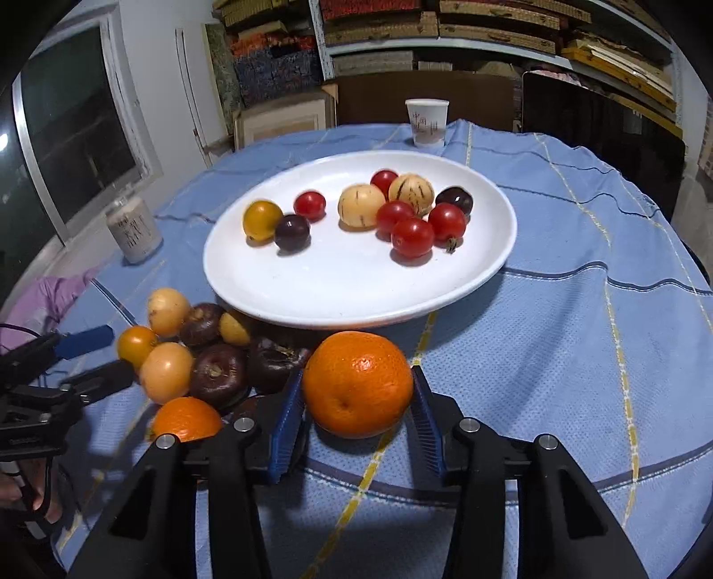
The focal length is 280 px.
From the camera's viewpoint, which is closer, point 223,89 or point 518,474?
point 518,474

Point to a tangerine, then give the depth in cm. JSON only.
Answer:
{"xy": [187, 419], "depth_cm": 10.3}

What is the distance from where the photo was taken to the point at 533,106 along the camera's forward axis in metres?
0.73

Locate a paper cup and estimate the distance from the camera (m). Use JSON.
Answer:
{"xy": [427, 123], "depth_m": 0.363}

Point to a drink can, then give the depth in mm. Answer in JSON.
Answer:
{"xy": [134, 232], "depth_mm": 259}

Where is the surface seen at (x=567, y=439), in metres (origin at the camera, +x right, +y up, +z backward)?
(0.110, -0.071, -0.099)

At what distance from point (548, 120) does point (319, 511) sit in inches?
53.08

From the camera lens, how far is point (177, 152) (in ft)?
3.42

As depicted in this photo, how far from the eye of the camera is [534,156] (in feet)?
1.17

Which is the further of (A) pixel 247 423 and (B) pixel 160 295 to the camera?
(B) pixel 160 295

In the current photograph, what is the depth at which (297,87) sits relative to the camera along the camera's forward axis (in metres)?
1.13

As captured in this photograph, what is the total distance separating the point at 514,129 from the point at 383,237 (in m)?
1.21

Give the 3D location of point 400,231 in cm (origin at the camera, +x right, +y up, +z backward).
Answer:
(2.9, 4.9, -18.2)

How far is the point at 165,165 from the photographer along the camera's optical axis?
1.01 m

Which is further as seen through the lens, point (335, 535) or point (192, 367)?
point (192, 367)

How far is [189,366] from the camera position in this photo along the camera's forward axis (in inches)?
5.79

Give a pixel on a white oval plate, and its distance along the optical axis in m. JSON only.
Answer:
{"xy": [334, 285], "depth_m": 0.189}

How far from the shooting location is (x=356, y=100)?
3.452ft

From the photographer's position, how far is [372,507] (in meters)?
0.10

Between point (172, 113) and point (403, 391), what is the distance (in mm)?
1614

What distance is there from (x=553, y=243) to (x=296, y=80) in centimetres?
155.3
